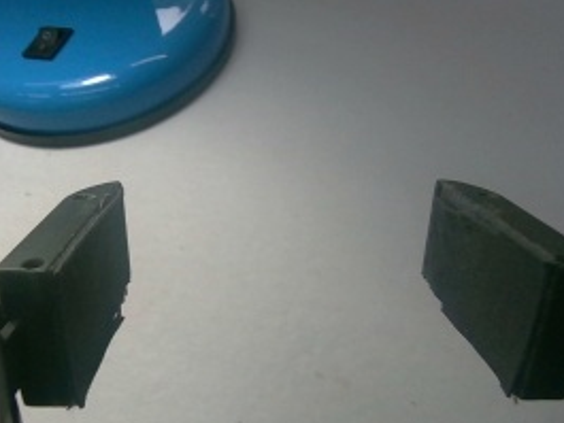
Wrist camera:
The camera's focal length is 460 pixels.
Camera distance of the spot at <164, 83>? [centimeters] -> 19.9 cm.
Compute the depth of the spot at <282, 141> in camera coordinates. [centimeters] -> 19.6 cm.
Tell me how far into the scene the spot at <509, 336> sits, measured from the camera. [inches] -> 3.2 in.
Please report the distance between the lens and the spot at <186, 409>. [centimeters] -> 13.7 cm.
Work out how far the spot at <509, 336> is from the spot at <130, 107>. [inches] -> 6.6 in.
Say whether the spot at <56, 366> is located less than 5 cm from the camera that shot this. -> No.
